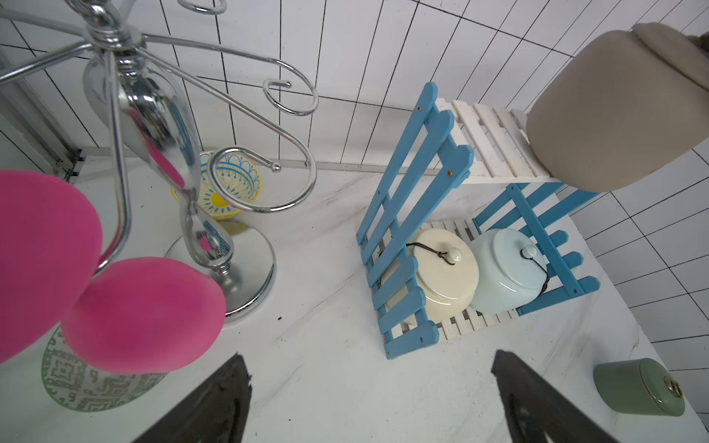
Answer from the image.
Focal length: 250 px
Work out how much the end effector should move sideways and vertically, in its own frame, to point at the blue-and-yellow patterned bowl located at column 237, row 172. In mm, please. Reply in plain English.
To line the gripper up with the blue-and-yellow patterned bowl located at column 237, row 172 in its own frame, it should move 221 mm to the left and 32 mm down.
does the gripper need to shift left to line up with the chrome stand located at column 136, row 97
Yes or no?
yes
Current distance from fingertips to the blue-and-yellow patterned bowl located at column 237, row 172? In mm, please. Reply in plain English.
The distance from the fingertips to the blue-and-yellow patterned bowl located at column 237, row 172 is 417 mm.
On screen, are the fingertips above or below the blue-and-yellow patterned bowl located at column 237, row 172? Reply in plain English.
The fingertips appear below the blue-and-yellow patterned bowl located at column 237, row 172 in the photo.
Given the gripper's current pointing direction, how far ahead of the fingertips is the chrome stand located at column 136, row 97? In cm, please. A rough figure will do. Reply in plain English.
The gripper's remaining advance to be level with the chrome stand located at column 136, row 97 is 10 cm.
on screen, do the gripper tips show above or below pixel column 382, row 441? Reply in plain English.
The gripper tips appear above pixel column 382, row 441 in the picture.
